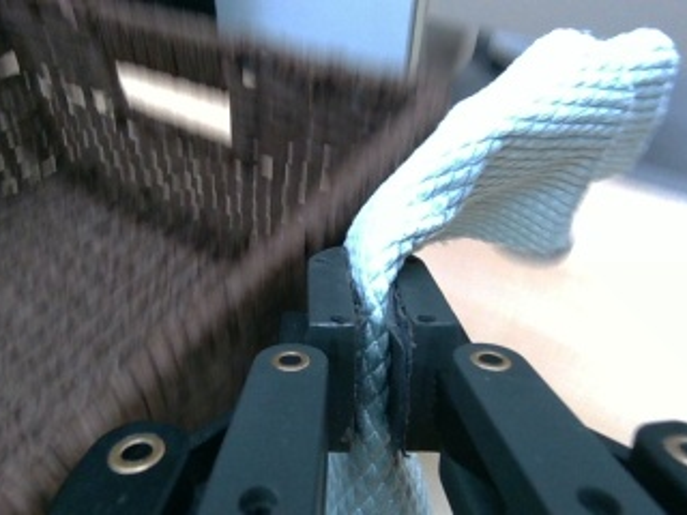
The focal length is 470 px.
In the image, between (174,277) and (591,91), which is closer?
(591,91)

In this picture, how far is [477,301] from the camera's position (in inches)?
9.85

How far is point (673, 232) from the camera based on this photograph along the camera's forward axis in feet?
0.967

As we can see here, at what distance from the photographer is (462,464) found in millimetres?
69

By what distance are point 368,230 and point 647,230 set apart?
27.2 cm

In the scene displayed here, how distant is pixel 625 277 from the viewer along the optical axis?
267 millimetres

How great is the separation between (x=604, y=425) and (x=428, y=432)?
16.3 cm

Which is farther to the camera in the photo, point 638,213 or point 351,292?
point 638,213

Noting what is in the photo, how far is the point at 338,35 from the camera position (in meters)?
1.479

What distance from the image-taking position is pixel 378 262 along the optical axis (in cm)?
9.2

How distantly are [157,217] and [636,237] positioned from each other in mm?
293

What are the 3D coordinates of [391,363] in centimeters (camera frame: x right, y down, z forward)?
(0.9, 1.9, 8.6)

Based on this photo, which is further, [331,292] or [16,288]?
[16,288]

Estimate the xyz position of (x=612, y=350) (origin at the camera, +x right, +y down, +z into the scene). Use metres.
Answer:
(0.130, 0.045, 0.231)

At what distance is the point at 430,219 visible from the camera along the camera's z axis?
0.304ft

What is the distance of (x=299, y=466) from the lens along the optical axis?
51mm

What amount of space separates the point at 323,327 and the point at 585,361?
194mm

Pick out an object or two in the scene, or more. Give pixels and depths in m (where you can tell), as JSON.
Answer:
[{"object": "pale blue textured cloth", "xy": [520, 151], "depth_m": 0.097}, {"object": "blurred basket wall", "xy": [28, 322]}]
